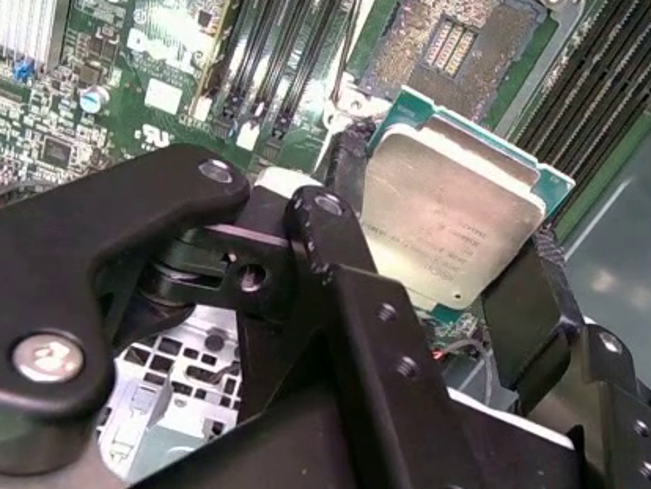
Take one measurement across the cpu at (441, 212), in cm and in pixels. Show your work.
Real size ≈ 4.3 cm
Endpoints: (364, 167), (515, 255)
Size in pixels = √((515 - 364)² + (255 - 167)²) = 175 px
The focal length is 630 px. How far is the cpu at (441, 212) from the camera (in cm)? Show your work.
Distance from the camera = focal length × real size / size in pixels = 630 × 4.3 / 175 = 15.5 cm
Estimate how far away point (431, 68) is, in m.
0.240
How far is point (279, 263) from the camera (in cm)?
10.8
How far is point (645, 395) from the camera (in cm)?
11.8
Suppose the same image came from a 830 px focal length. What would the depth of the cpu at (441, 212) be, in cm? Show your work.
Distance from the camera = focal length × real size / size in pixels = 830 × 4.3 / 175 = 20.4 cm
